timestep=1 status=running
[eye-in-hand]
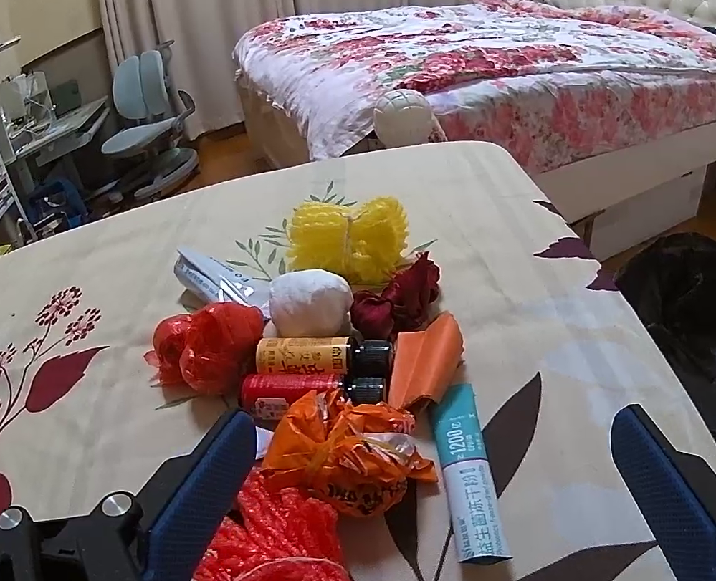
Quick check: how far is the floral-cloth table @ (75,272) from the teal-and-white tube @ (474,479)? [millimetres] 417 millimetres
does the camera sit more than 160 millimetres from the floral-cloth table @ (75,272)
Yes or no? yes
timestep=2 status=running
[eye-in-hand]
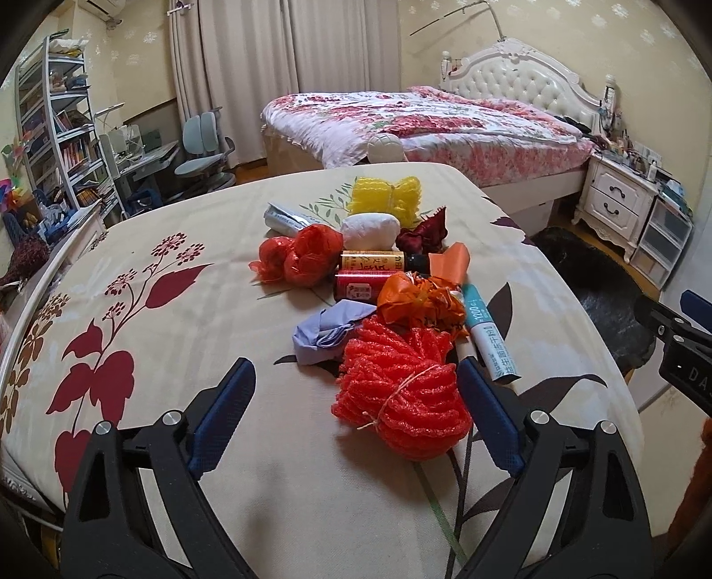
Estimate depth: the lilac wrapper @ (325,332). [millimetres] 162 millimetres
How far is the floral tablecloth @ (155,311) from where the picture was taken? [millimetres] 211 millimetres
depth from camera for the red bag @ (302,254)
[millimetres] 199 millimetres
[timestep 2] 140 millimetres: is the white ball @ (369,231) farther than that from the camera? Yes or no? yes
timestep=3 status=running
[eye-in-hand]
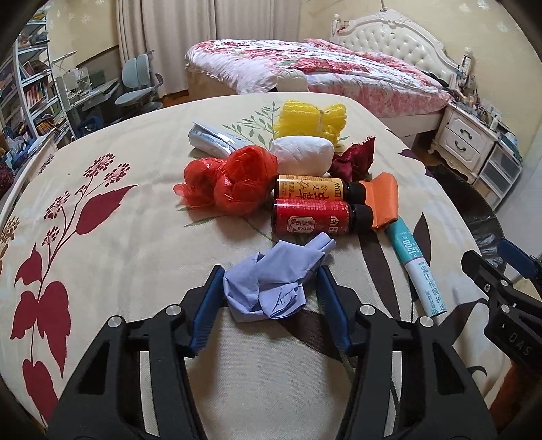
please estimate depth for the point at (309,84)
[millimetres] 559 millimetres
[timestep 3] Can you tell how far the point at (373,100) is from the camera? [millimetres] 733 millimetres
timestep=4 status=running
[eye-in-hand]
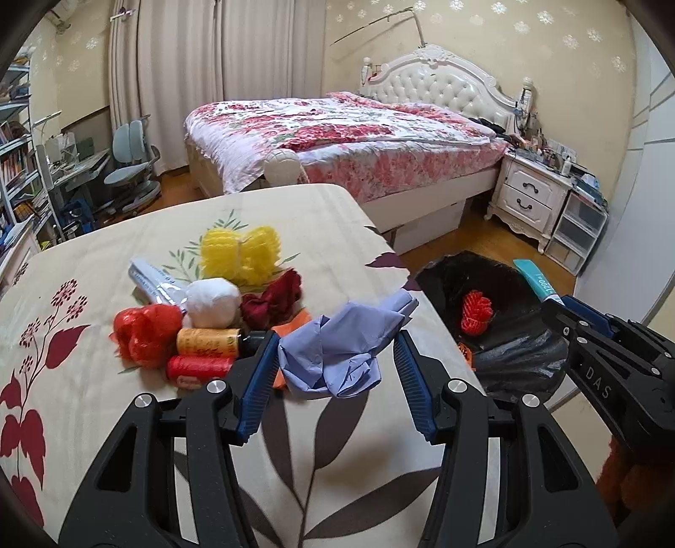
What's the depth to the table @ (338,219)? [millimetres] 335 millimetres
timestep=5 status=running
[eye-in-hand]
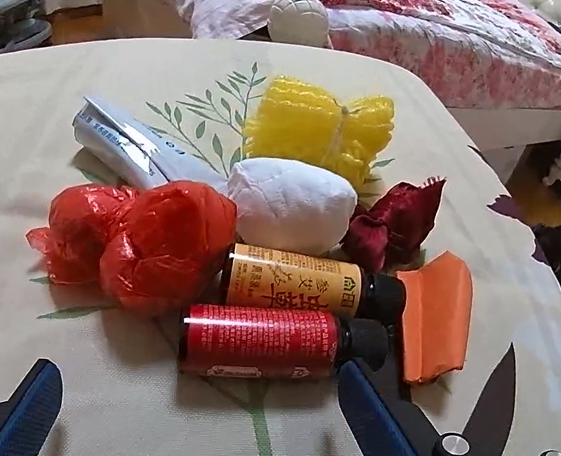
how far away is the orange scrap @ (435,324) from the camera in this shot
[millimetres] 145 millimetres
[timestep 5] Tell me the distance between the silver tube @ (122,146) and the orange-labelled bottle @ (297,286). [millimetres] 107 millimetres
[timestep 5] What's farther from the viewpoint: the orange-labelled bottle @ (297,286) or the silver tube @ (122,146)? the silver tube
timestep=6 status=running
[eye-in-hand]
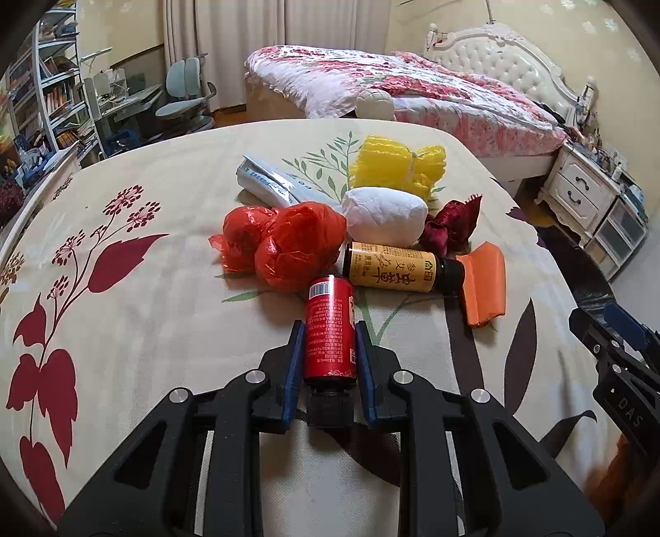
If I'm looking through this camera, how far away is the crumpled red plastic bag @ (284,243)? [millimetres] 119 millimetres
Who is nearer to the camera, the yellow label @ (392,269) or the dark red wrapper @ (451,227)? the yellow label
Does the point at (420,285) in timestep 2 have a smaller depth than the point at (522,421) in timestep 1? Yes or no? yes
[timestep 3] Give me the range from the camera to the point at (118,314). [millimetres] 100 millimetres
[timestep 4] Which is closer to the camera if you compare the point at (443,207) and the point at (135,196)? the point at (443,207)
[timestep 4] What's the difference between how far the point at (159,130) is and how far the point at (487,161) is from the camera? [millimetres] 600 millimetres
